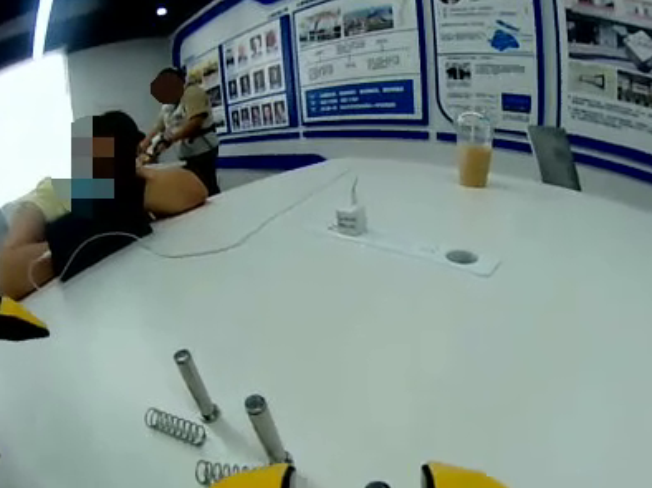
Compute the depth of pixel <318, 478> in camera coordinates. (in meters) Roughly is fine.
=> 0.17 m from the camera.
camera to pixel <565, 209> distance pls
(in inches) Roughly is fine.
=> Roughly 23 in.
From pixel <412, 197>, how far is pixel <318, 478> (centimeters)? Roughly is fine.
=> About 59 cm, straight-line.
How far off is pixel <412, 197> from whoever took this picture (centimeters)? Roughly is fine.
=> I'd estimate 69 cm.
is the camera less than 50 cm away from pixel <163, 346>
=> yep
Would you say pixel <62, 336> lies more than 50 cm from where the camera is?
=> nope
